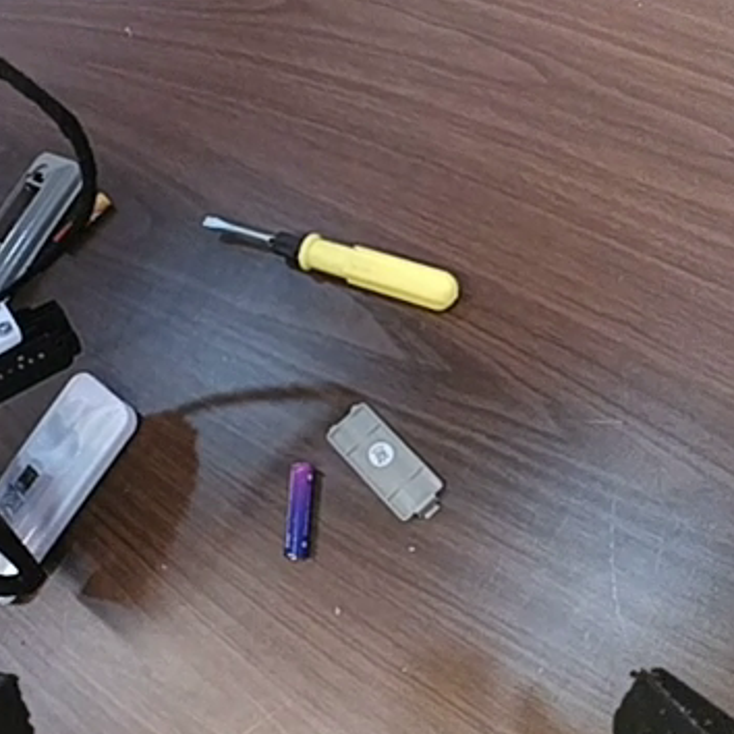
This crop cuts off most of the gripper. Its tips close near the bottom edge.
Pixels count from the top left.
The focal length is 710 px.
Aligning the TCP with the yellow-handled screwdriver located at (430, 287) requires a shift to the right.
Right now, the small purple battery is 9 in from the gripper tips.
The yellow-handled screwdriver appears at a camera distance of 13 in.
